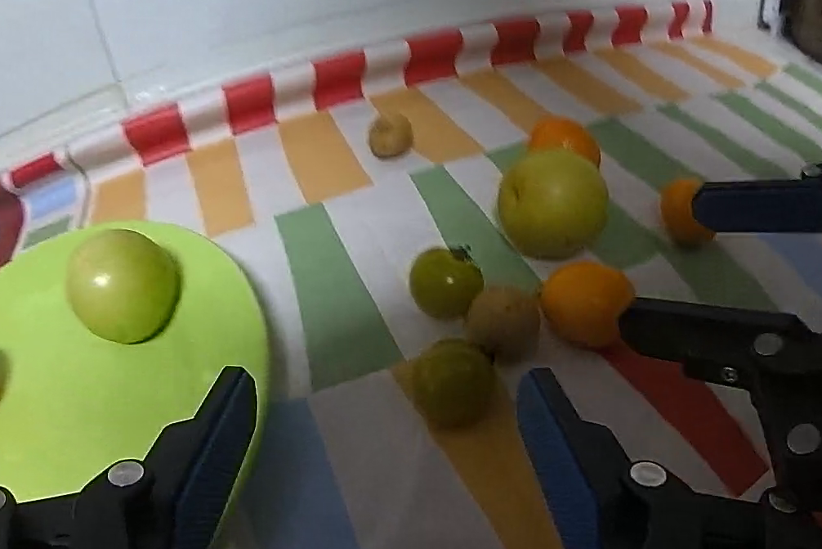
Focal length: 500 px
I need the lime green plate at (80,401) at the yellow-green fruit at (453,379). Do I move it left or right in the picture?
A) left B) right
B)
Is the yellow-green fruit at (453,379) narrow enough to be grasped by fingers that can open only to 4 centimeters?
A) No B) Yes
B)
